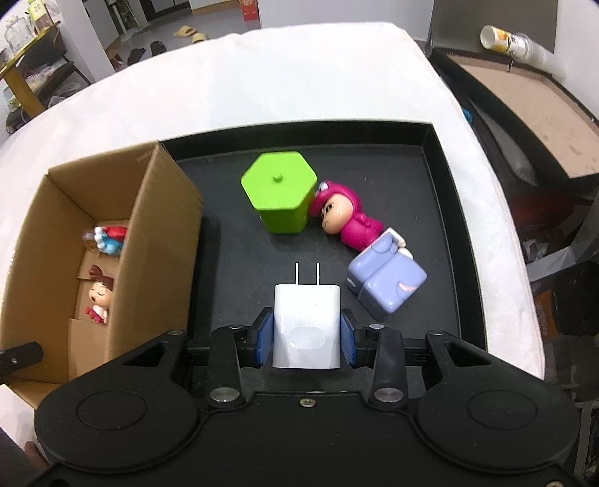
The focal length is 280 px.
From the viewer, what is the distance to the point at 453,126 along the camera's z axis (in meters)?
0.266

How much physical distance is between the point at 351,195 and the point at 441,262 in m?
0.091

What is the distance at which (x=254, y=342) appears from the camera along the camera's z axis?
0.315ft

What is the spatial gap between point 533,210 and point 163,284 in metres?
0.561

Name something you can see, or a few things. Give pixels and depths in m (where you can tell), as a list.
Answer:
- pink doll (350,221): 0.197 m
- white charger (307,329): 0.120 m
- tray (445,187): 0.211 m
- paper cup (503,37)
- green hexagonal box (280,196): 0.185 m
- lilac toy (387,283): 0.164 m

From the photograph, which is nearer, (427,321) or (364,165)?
(427,321)

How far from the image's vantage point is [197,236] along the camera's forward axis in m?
0.199

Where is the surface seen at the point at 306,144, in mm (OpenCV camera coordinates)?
(-1, -99, 254)

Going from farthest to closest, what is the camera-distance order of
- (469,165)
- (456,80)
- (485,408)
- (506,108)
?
(456,80) → (506,108) → (469,165) → (485,408)

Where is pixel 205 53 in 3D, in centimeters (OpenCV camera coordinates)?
(-18.5, -35.6, 39.5)

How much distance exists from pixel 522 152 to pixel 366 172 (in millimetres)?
233

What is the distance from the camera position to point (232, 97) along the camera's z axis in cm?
32.0

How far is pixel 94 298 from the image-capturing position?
0.178 meters

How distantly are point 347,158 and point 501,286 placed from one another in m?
0.177

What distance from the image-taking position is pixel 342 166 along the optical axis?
24.5 cm

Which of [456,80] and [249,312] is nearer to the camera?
[249,312]

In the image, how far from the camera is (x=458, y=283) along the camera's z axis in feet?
0.633

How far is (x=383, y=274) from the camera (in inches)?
6.56
